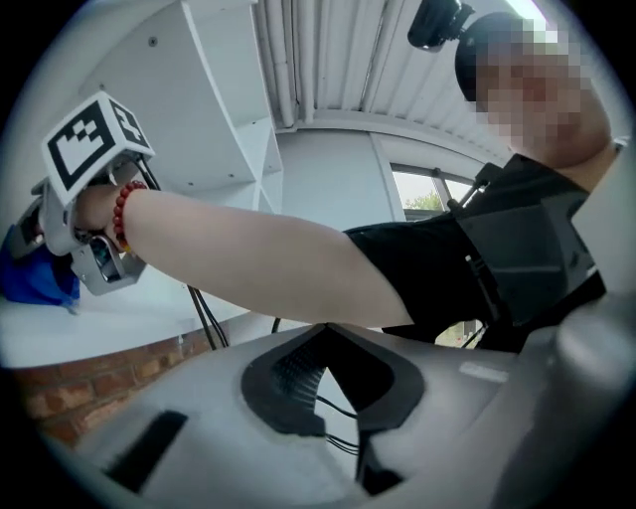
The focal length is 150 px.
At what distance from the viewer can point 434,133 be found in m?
1.168

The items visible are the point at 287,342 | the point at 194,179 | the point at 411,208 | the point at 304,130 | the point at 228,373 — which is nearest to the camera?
the point at 228,373

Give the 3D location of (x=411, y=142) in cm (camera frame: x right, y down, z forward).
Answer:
(97.5, -118.5, 124.6)

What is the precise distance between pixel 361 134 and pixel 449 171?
1388 millimetres

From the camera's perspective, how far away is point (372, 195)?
108.7 cm

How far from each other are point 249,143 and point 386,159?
1223mm

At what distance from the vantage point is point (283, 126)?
0.980 metres

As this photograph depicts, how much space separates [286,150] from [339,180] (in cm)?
55.7

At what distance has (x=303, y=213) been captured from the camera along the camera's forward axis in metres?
1.029

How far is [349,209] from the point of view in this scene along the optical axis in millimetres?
1051

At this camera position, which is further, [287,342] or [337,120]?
[337,120]

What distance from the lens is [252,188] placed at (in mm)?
353

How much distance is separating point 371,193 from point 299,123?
873 millimetres

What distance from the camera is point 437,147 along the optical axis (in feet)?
4.178

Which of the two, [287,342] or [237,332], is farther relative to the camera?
[237,332]

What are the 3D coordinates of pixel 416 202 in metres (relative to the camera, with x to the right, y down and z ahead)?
(1.062, -0.564, 1.450)

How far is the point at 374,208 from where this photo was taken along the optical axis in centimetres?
106.3
